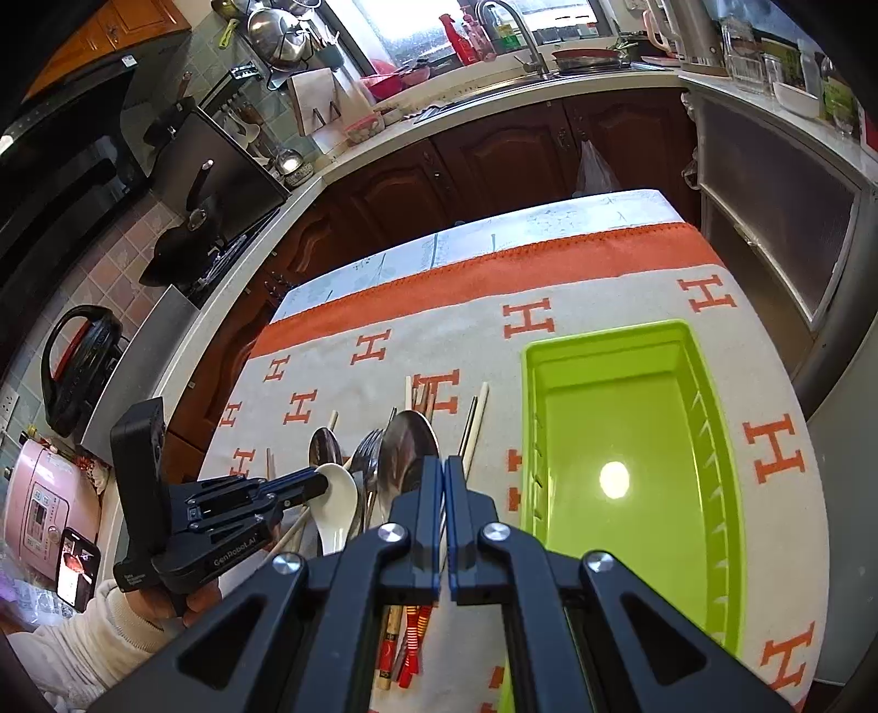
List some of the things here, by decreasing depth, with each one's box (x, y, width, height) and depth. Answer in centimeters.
1. black frying pan: [139, 160, 83, 126]; 59.9 cm
2. wooden chopstick: [414, 382, 17, 33]; 29.0 cm
3. green plastic tray: [520, 320, 225, 336]; 18.9 cm
4. large metal spoon: [377, 410, 62, 110]; 14.3 cm

